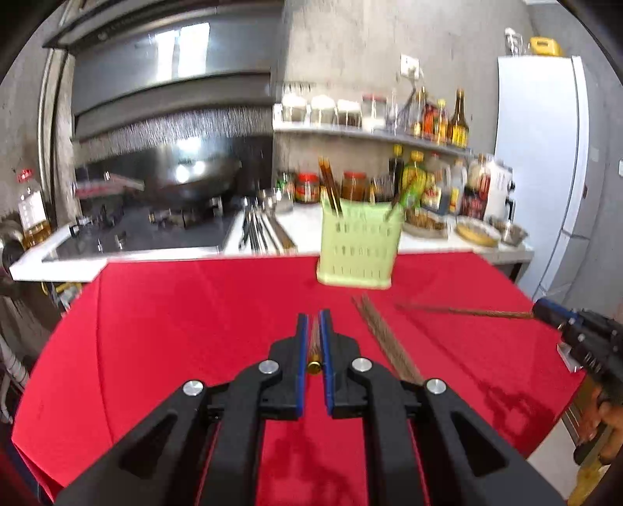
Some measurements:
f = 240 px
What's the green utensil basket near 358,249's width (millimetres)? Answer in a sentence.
The true width of the green utensil basket near 358,249 is 136 millimetres.
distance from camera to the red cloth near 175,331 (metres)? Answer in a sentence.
Along the camera's viewing axis, the red cloth near 175,331 is 0.301 metres out.
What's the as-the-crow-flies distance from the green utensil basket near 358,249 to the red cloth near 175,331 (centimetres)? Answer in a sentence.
The direct distance between the green utensil basket near 358,249 and the red cloth near 175,331 works out to 32.2 centimetres.
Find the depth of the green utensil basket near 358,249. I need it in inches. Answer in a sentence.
The green utensil basket near 358,249 lies at roughly 15.8 inches from the camera.
